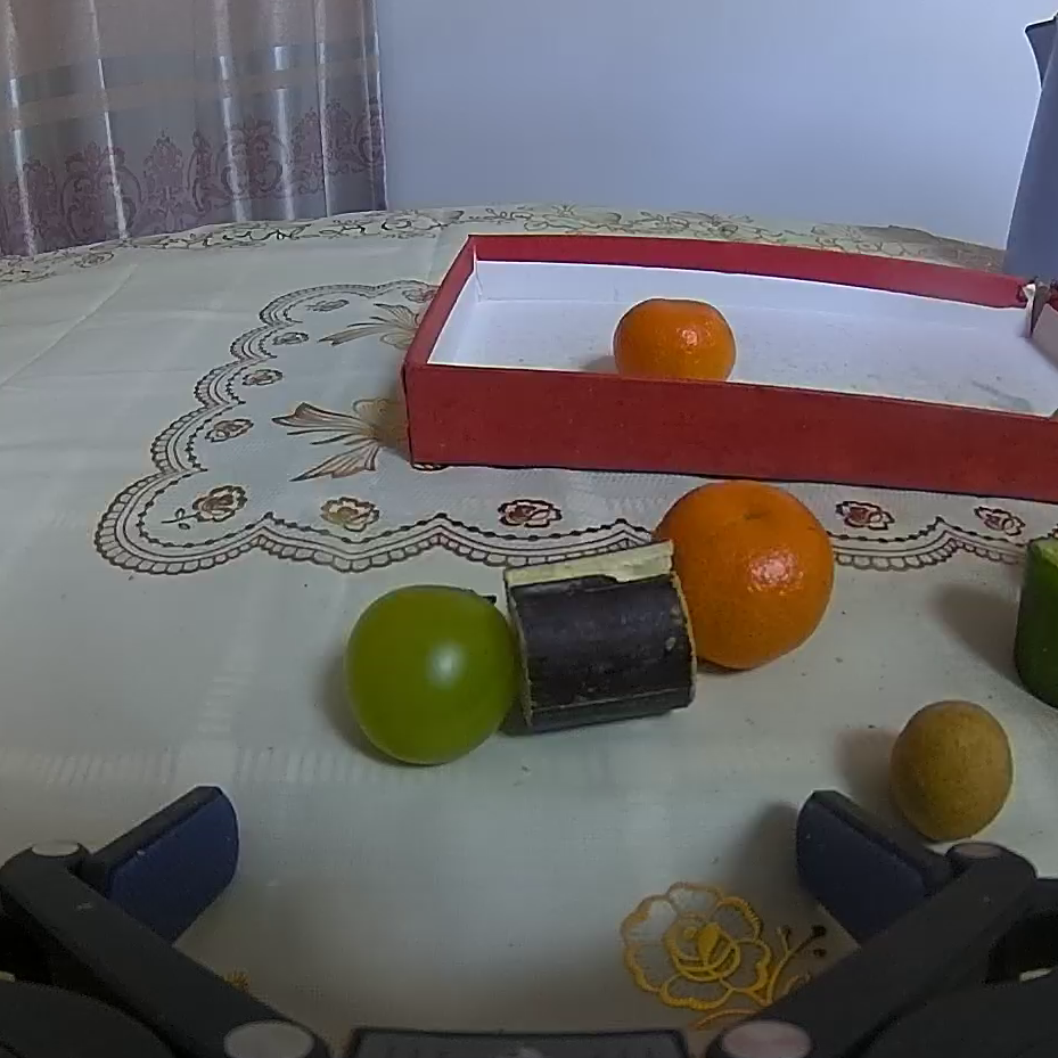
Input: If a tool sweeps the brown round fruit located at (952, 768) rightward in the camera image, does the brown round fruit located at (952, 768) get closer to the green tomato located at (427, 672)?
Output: no
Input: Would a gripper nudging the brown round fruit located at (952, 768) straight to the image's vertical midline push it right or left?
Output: left
